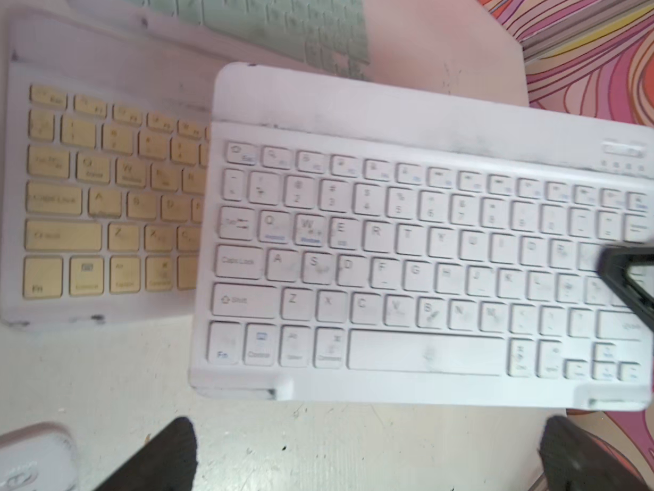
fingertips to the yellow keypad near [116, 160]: 0.194 meters
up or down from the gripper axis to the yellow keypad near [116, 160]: up
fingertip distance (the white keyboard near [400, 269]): 0.090 meters
